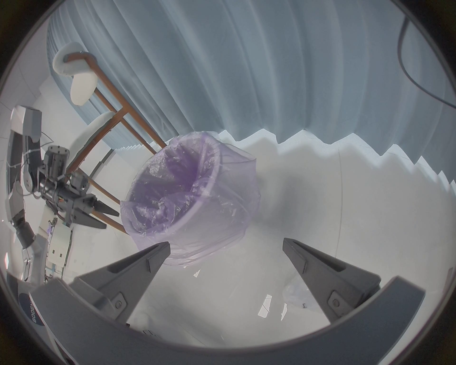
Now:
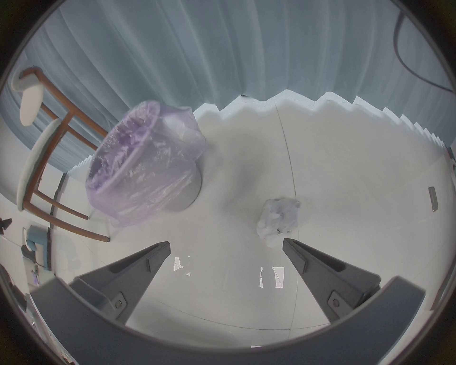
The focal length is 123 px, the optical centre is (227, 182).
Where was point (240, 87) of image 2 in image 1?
[305, 121]
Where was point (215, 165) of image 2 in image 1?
[261, 206]
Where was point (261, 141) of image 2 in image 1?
[316, 193]
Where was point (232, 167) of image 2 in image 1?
[278, 215]
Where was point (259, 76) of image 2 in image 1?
[330, 116]
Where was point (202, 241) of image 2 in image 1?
[225, 280]
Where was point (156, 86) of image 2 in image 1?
[215, 100]
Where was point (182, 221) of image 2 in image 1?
[212, 253]
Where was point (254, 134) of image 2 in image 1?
[311, 182]
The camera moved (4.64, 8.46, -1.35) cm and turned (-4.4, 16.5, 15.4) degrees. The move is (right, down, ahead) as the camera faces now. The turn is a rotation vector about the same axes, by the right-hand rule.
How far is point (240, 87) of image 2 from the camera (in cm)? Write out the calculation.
Same point in image 1: (305, 121)
Lens distortion: too large to triangulate
Depth: about 44.8 cm
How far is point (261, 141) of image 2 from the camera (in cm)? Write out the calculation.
Same point in image 1: (316, 193)
Lens distortion: too large to triangulate
Depth: about 38.5 cm
